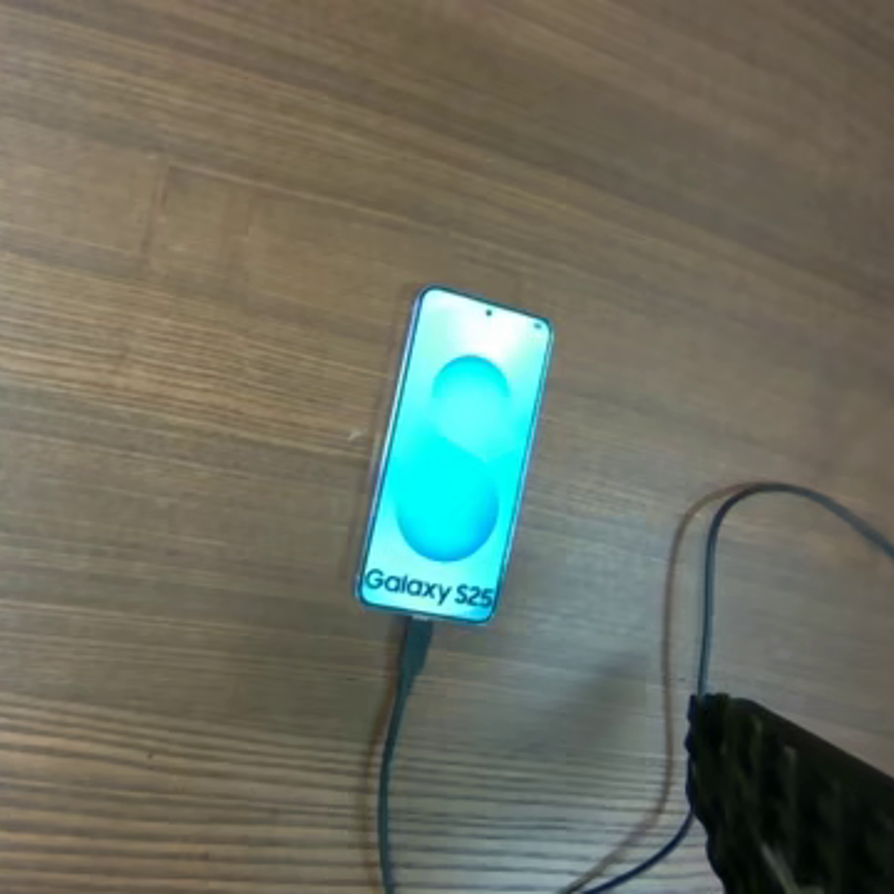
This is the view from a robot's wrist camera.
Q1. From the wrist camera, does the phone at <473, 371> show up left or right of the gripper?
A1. Right.

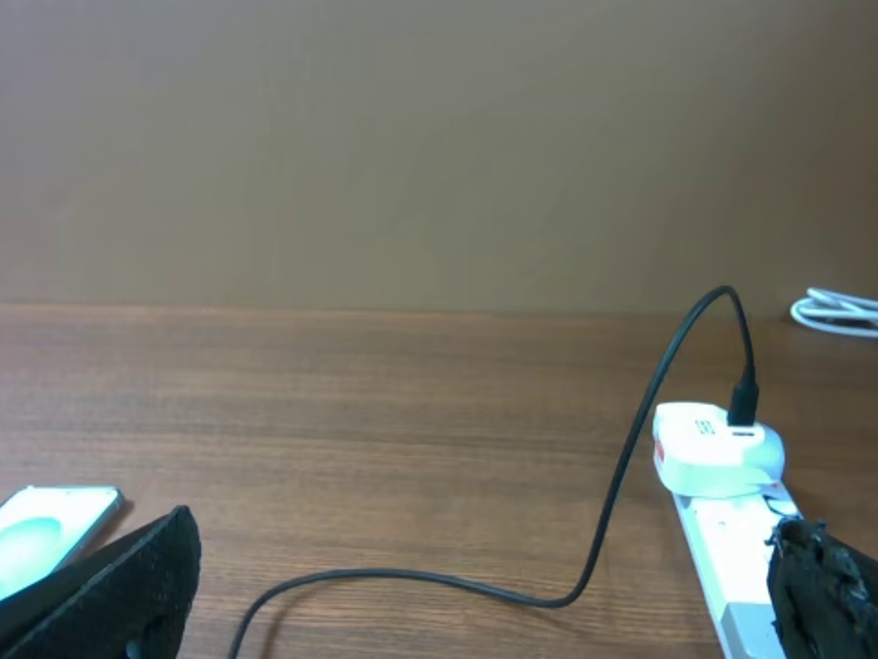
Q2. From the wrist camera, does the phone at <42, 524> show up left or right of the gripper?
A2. Left.

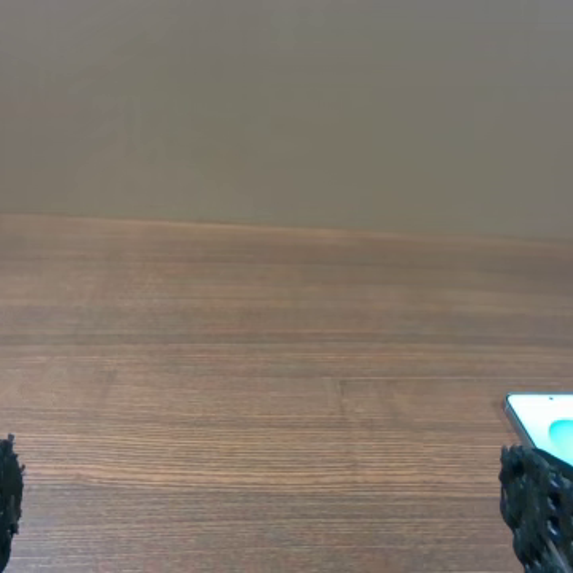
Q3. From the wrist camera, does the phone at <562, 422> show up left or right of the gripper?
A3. Right.

